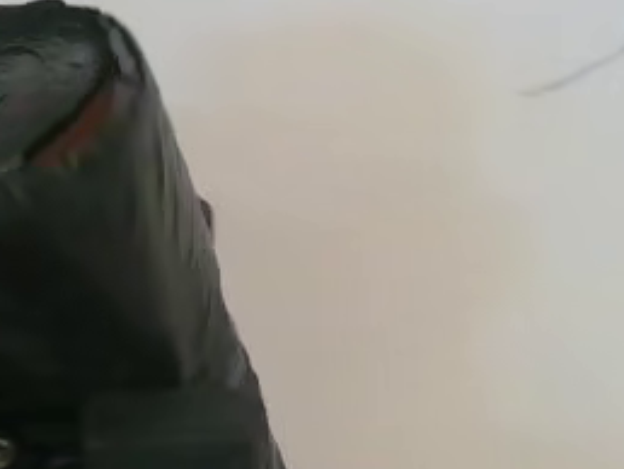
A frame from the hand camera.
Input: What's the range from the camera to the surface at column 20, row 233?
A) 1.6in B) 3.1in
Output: B) 3.1in
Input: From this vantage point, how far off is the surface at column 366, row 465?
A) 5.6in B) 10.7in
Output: B) 10.7in
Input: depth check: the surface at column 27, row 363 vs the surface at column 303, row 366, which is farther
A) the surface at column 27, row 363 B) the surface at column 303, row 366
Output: B) the surface at column 303, row 366
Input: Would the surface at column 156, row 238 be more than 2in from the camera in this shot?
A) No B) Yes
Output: B) Yes
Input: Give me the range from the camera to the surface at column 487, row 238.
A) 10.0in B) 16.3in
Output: A) 10.0in
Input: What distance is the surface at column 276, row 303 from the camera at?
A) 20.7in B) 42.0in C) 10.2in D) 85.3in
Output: C) 10.2in
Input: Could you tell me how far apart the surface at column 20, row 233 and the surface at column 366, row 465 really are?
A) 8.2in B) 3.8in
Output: A) 8.2in
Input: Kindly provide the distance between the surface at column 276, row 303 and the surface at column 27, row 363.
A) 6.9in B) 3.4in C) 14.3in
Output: A) 6.9in
